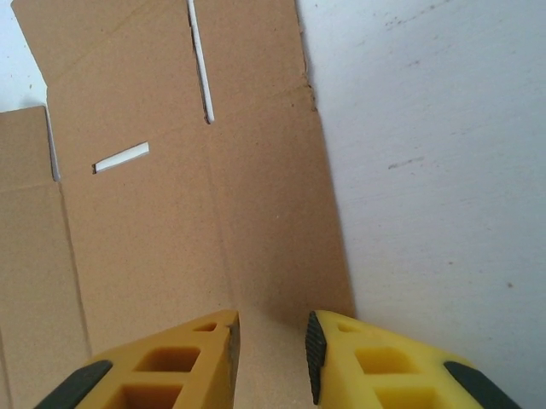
Q: Say whether the cardboard seen at (x=188, y=221) sits closer to the lens than the point at (x=308, y=381) does.
A: no
Q: Okay, the point at (x=328, y=371) versus the point at (x=37, y=161): which one's closer to the camera?
A: point at (x=328, y=371)
Q: What depth would a depth sensor at the camera report for the point at (x=456, y=105)? In centimetres, please. Just the number.
A: 7.1
Q: Checking: how far is the point at (x=486, y=210) from my camera right now? In centimetres, please. Just the number.
A: 7.0
